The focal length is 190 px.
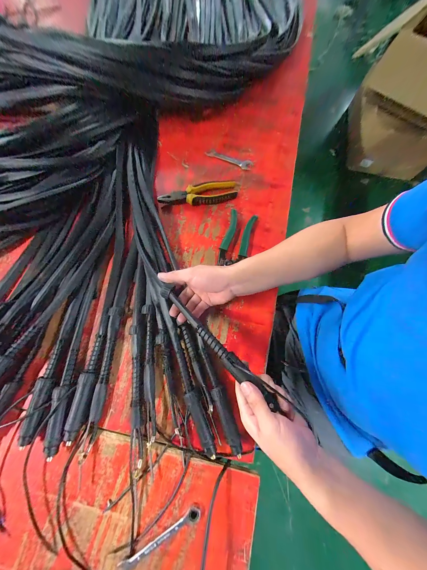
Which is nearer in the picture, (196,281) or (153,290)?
(196,281)

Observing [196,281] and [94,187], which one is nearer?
[196,281]

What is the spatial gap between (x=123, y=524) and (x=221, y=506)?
0.573 ft

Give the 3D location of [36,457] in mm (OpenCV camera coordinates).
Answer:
(-332, 322, 353)

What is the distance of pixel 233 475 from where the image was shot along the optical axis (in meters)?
0.352

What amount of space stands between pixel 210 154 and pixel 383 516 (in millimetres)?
763

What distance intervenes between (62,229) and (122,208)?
0.491ft

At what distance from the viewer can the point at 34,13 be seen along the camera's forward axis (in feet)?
2.613

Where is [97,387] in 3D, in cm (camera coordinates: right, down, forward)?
(-22.8, 20.1, 37.1)

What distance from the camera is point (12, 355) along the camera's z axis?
360 millimetres

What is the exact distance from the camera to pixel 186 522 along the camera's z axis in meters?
0.325

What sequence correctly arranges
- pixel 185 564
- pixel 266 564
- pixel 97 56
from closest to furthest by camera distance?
pixel 185 564 < pixel 97 56 < pixel 266 564

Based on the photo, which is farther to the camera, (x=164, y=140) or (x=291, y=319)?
(x=164, y=140)

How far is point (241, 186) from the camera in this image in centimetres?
50.2

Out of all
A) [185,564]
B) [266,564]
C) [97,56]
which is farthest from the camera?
[266,564]

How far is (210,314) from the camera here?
423mm

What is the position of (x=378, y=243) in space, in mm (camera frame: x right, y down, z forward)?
(287, -72, 329)

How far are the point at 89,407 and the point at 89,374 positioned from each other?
2.41 inches

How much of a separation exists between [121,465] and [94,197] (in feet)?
1.905

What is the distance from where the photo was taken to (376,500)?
25.2 cm

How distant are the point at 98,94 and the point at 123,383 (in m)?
0.700

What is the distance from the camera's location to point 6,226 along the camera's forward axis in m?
0.437

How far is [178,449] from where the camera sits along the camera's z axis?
36.0 cm
